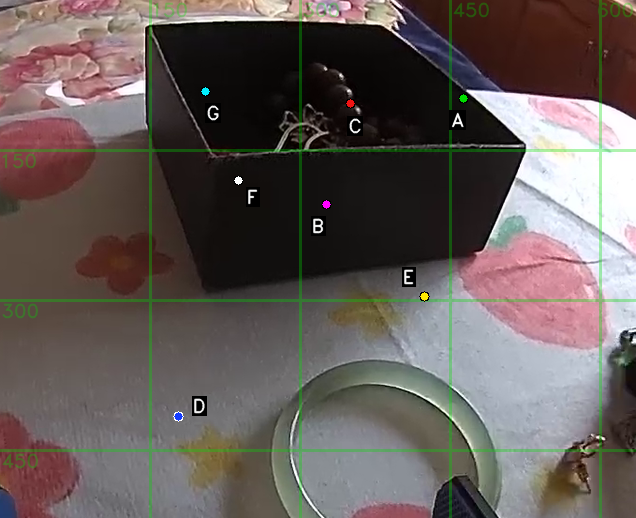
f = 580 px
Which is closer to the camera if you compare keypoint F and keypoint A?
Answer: keypoint F
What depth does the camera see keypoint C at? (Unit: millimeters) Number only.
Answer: 263
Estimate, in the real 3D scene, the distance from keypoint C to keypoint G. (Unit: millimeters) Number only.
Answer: 72
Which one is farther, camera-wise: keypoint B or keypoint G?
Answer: keypoint G
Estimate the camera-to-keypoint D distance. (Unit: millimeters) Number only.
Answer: 165
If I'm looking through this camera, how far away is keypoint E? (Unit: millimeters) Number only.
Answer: 225
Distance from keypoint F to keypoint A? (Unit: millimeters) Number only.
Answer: 125
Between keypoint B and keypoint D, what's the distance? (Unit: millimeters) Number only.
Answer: 86
